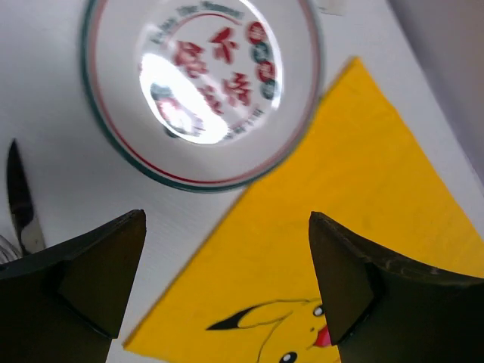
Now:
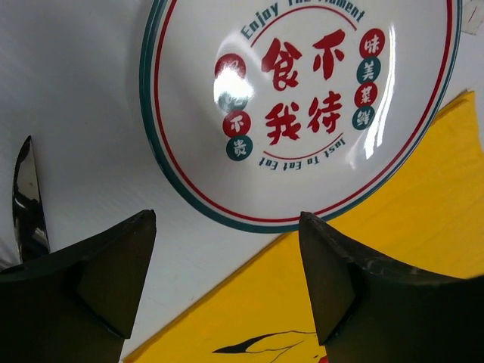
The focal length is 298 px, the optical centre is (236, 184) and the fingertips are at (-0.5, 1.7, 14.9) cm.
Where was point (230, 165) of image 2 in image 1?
[174, 143]
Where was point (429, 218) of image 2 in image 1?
[368, 169]
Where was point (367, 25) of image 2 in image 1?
[247, 20]
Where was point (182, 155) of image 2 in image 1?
[133, 139]
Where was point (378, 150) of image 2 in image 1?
[289, 113]
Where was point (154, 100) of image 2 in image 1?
[98, 100]
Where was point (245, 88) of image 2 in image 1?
[166, 80]
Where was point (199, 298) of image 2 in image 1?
[177, 270]
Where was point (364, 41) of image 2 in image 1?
[249, 32]
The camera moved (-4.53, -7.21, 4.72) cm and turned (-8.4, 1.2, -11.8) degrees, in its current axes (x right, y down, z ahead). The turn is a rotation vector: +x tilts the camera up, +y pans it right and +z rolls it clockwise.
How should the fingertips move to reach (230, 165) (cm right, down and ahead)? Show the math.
In image 1: (174, 143)
Lens distortion: small
With the camera's turn undone = (174, 143) rotated by (8.4, -1.2, 11.8) degrees = (180, 84)
Parallax in y = 84 - 165 = -81 px
Pixels from centre = 84 - 184 = -100 px
Depth = (focal length · move down - pixels from centre · move ahead) / parallax = (298 · (-7.21) - (-100) · 4.72) / (-81) = (-2148.58 - (-472)) / (-81) = -1676.58 / (-81) = 20.7 cm
Right of the camera = (x - centre x) · depth / focal length = (230 - 236) · 20.7 / 298 = -0.4 cm
Down from the camera = (y - centre y) · depth / focal length = (165 - 184) · 20.7 / 298 = -1.3 cm
Offset = (right, down, depth) - fingertips = (-0.4, -1.3, 20.7) - (-0.5, 1.7, 14.9) = (0.1, -3.0, 5.8) cm
If I closed now, would that point be between the fingertips? no
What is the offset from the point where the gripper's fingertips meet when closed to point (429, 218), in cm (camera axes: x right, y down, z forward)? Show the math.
In image 1: (368, 169)
Lens distortion: small
With the camera's turn undone = (368, 169) rotated by (8.4, -1.2, 11.8) degrees = (367, 152)
Parallax in y = 152 - 218 = -66 px
Pixels from centre = 152 - 184 = -32 px
Depth = (focal length · move down - pixels from centre · move ahead) / parallax = (298 · (-7.21) - (-32) · 4.72) / (-66) = (-2148.58 - (-151.04)) / (-66) = -1997.54 / (-66) = 30.3 cm
Right of the camera ≈ 20.0 cm
Down from the camera ≈ 3.5 cm
Offset = (right, down, depth) - fingertips = (20.0, 3.5, 30.3) - (-0.5, 1.7, 14.9) = (20.5, 1.8, 15.4) cm
If I closed now, would that point be between the fingertips? no
